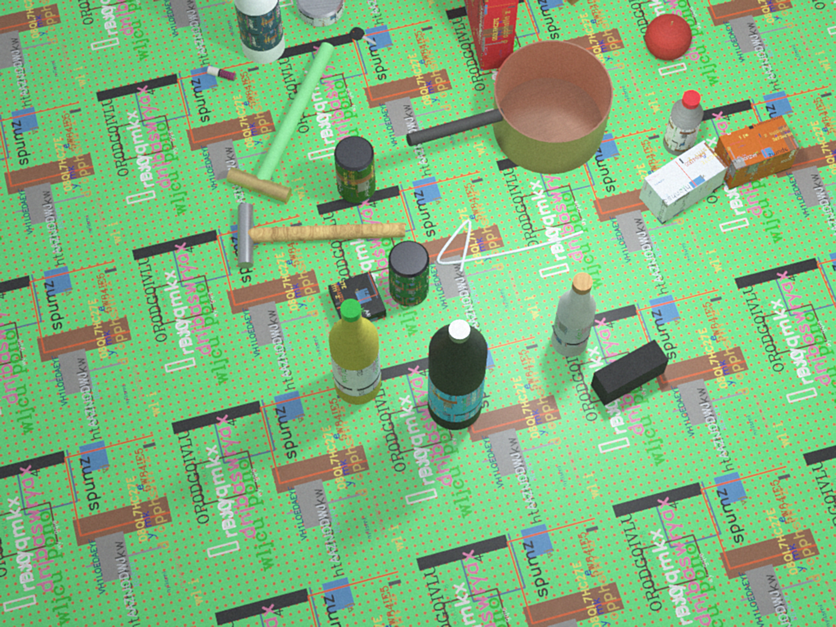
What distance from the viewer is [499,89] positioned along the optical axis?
2.76m

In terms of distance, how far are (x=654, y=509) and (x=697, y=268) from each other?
0.43 meters

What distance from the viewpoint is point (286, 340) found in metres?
2.64

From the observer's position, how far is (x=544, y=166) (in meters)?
2.74

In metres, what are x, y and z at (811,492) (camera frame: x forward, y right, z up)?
(2.535, 0.620, -0.282)

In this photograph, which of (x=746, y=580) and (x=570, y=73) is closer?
(x=746, y=580)

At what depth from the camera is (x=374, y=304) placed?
2633 mm

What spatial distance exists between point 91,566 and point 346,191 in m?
0.74

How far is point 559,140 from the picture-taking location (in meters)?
2.78

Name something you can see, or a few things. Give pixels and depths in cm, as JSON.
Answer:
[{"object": "battery", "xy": [221, 73], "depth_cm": 282.7}, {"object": "box", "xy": [361, 292], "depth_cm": 264.1}]

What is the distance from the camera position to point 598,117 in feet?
9.20

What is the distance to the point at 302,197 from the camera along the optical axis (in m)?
2.74

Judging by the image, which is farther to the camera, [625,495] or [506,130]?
[506,130]

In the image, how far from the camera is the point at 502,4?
8.742ft

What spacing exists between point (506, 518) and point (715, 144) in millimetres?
768

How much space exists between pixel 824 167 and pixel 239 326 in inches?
40.79

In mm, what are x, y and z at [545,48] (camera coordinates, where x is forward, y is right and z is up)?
(2752, 219, 453)
